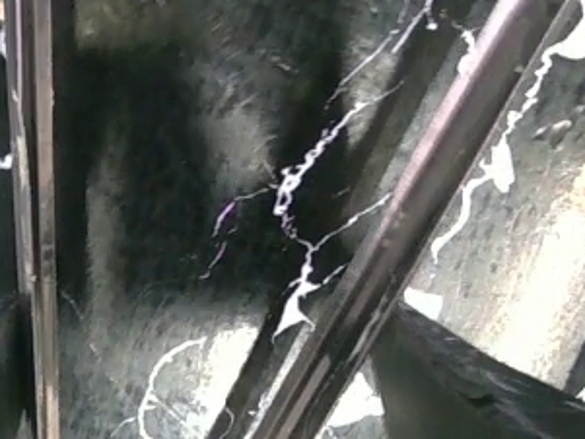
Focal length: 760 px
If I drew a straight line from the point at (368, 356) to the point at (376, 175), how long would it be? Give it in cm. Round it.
4
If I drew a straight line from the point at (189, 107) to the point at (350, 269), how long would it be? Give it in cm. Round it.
5
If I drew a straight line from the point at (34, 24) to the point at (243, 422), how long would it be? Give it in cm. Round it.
9
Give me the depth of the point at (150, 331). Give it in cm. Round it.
15
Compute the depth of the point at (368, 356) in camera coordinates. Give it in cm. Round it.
13
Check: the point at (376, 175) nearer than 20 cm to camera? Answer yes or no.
Yes.
